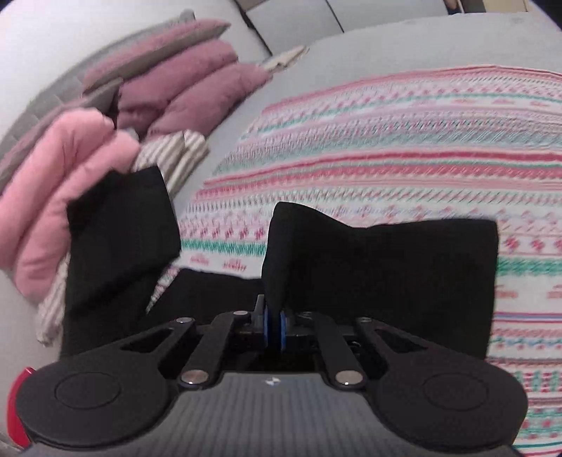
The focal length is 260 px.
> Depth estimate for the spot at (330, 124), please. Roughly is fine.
Maybe 45 cm.
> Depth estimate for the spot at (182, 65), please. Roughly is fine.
Maybe 70 cm.
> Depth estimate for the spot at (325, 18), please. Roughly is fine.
Maybe 143 cm.
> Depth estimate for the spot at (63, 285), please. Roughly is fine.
Maybe 42 cm.
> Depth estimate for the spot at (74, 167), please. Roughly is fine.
Maybe 47 cm.
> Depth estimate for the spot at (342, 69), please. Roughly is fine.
Maybe 64 cm.
